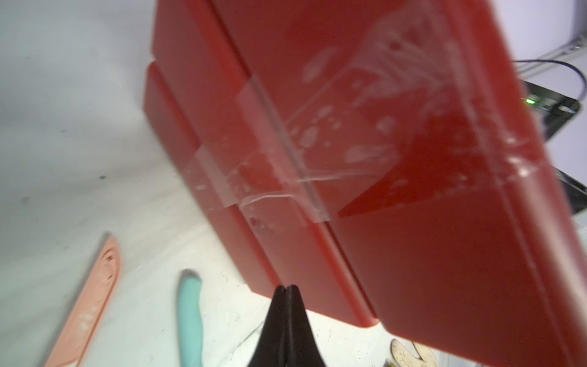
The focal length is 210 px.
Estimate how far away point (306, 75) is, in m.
0.075
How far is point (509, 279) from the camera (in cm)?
6.2
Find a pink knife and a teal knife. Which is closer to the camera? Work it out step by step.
Pink knife: pixel (92, 302), depth ≈ 14.9 cm
Teal knife: pixel (190, 317), depth ≈ 18.3 cm
Compare the depths: 14.9 < 18.3
Closer to the camera: pink knife
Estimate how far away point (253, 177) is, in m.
0.122
